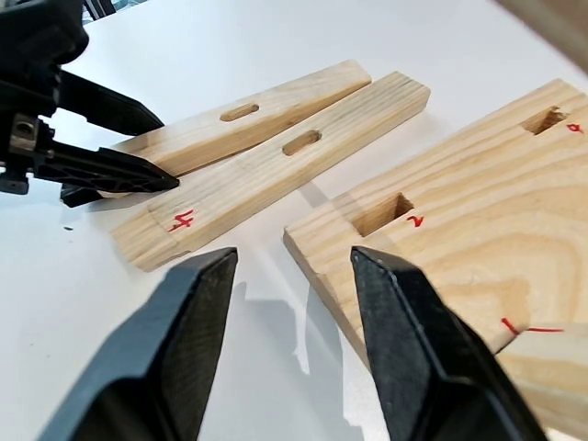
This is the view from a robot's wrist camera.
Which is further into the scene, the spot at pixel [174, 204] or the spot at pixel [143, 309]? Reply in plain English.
Out of the spot at pixel [174, 204] and the spot at pixel [143, 309], the one further from the camera is the spot at pixel [174, 204].

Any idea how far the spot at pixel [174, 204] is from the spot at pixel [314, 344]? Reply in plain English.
The distance from the spot at pixel [174, 204] to the spot at pixel [314, 344] is 12.0 centimetres.

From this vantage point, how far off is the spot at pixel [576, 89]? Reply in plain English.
The distance from the camera to the spot at pixel [576, 89] is 18.6 centimetres.

